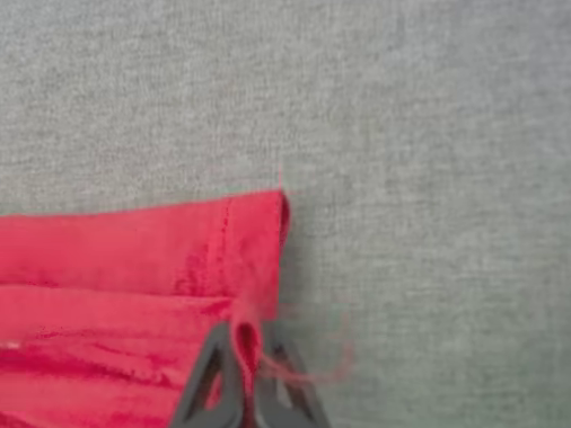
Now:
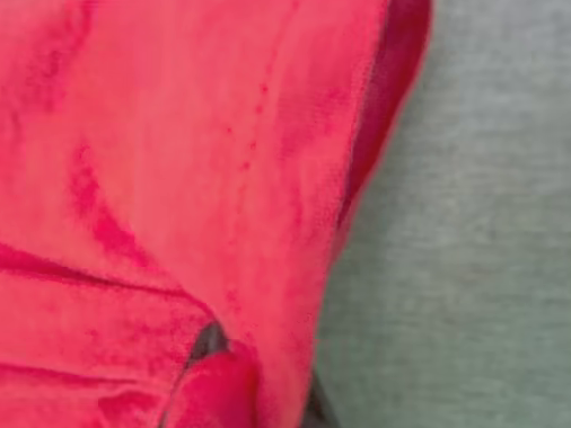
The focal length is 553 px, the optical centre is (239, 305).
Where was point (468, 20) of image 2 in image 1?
[326, 308]
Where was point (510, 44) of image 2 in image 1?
[358, 327]
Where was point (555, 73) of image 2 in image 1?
[393, 350]
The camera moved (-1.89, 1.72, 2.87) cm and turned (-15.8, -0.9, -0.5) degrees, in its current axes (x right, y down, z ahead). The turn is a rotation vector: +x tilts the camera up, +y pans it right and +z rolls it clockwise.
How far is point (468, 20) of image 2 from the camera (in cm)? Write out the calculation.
In image 1: (326, 308)
Lens distortion: small
With the camera's turn undone = (326, 308) rotated by (15.8, 0.9, 0.5) degrees = (339, 152)
Shift in y = 152 − 20 = 132 px
Pixels from centre = 152 − 305 = -153 px
Depth = (focal length × move down − pixels from centre × move ahead) ÷ shift = (553 × 1.72 − (-153) × 2.87) ÷ 132 = (951.16 − (-439.11)) ÷ 132 = 1390.27 ÷ 132 = 10.5 cm
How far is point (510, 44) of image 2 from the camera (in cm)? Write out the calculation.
In image 1: (358, 327)
Lens distortion: small
With the camera's turn undone = (358, 327) rotated by (15.8, 0.9, 0.5) degrees = (371, 173)
Shift in x = 371 − 510 = -139 px
Pixels from centre = 371 − 239 = 132 px
Depth = (focal length × move right − pixels from centre × move ahead) ÷ shift = (553 × (-1.89) − 132 × 2.87) ÷ (-139) = (-1045.17 − 378.84) ÷ (-139) = -1424.01 ÷ (-139) = 10.2 cm
